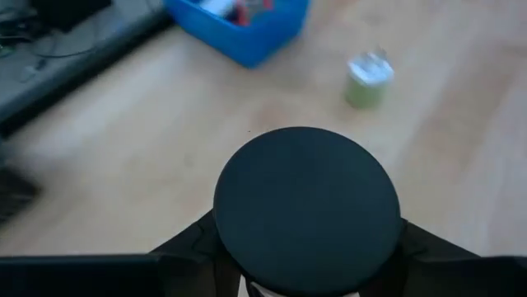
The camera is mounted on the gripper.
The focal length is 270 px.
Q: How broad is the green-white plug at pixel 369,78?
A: 3.4 centimeters
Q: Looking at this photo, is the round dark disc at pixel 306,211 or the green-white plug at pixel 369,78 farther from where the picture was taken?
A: the green-white plug
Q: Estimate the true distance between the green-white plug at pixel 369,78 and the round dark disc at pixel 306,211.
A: 18.2 centimeters
